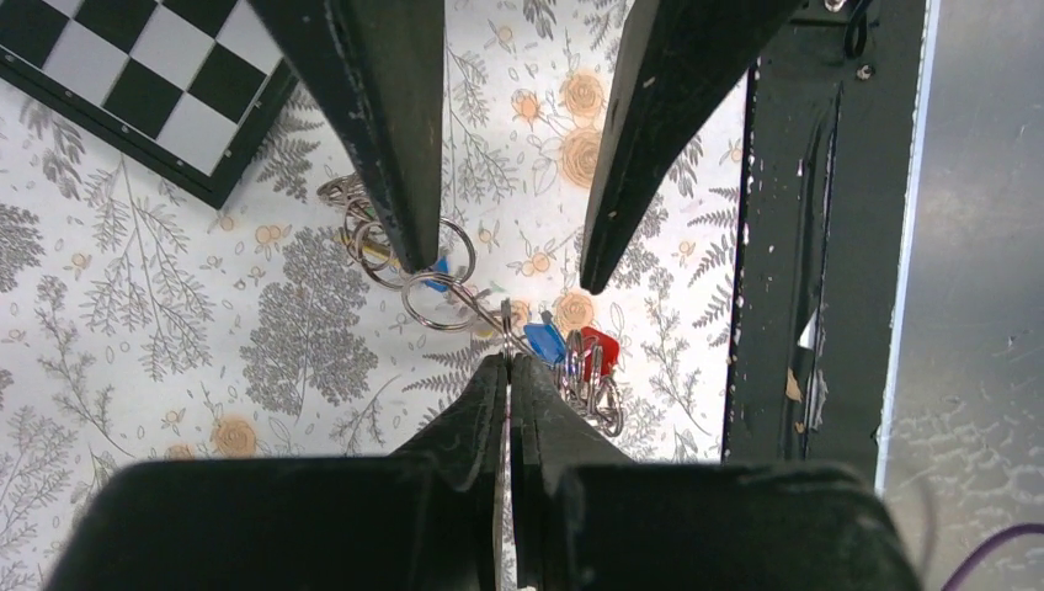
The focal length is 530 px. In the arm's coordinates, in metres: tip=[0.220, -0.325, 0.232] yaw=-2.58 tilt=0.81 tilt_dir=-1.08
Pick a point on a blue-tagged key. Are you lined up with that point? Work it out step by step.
Blue-tagged key: pixel (436, 286)
Spot straight below the gripper: (496, 308)
Error right in the image ≈ -0.040 m
Error up in the image ≈ 0.016 m
Image right, in the arm's axes = (cos(yaw), sin(yaw)) = (cos(-2.58), sin(-2.58)) = (-0.846, -0.533)
Image up, in the arm's axes = (-sin(yaw), cos(yaw)) = (0.533, -0.846)
Move = error right · image right + error up · image up = -0.040 · (-0.846, -0.533) + 0.016 · (0.533, -0.846) = (0.042, 0.008) m
New position = tip + move = (0.220, -0.325) + (0.042, 0.008) = (0.262, -0.317) m
Distance to move = √(0.042² + 0.008²) = 0.043 m
Lined up (within 0.02 m)? 0.043 ≥ 0.02, so no
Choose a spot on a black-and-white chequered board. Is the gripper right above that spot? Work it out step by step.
Black-and-white chequered board: pixel (161, 70)
Spot straight below the gripper: (496, 308)
Error right in the image ≈ -0.200 m
Error up in the image ≈ 0.145 m
Image right, in the arm's axes = (cos(yaw), sin(yaw)) = (cos(-2.58), sin(-2.58)) = (-0.846, -0.533)
Image up, in the arm's axes = (-sin(yaw), cos(yaw)) = (0.533, -0.846)
Move = error right · image right + error up · image up = -0.200 · (-0.846, -0.533) + 0.145 · (0.533, -0.846) = (0.246, -0.016) m
New position = tip + move = (0.220, -0.325) + (0.246, -0.016) = (0.466, -0.341) m
Distance to move = √(0.246² + (-0.016)²) = 0.247 m
Lined up (within 0.02 m)? 0.247 ≥ 0.02, so no
